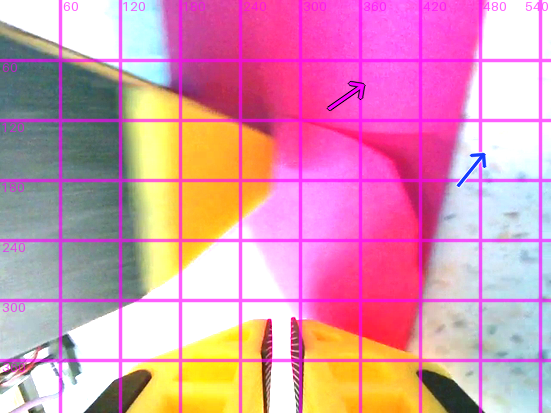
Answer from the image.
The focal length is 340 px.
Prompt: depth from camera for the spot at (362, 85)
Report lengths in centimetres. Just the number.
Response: 7.2

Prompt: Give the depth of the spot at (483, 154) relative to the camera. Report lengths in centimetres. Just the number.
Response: 6.2

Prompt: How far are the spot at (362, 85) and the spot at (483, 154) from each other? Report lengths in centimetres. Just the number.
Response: 2.8

